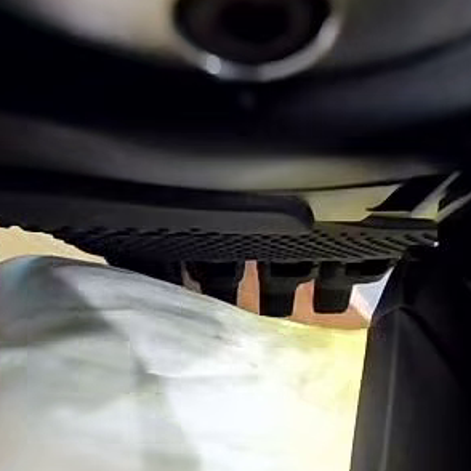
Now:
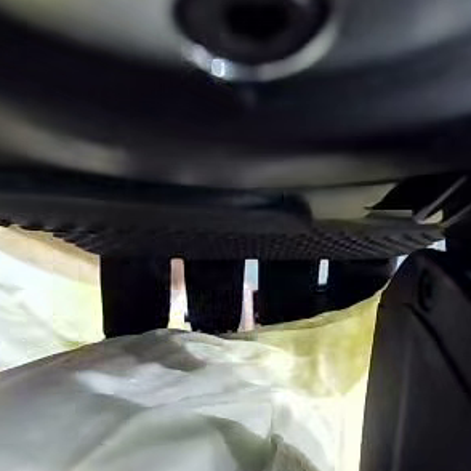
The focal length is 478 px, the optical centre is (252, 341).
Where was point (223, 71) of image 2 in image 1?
moved
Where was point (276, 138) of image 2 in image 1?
on the gripper
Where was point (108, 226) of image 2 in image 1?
on the gripper
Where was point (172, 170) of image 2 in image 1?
on the gripper
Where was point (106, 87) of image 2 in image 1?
on the gripper
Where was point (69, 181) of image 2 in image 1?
on the gripper
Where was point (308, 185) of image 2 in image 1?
on the gripper
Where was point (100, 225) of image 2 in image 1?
on the gripper
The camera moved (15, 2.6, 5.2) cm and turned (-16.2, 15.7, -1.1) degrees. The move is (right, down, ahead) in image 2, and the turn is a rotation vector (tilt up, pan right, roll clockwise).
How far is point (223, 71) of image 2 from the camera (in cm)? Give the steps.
Match in image 1: it moved, so can't triangulate
Estimated depth ≈ 4.2 cm
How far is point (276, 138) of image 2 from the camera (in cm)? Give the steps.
Match in image 1: it moves with the camera, so can't triangulate
Estimated depth ≈ 4.6 cm
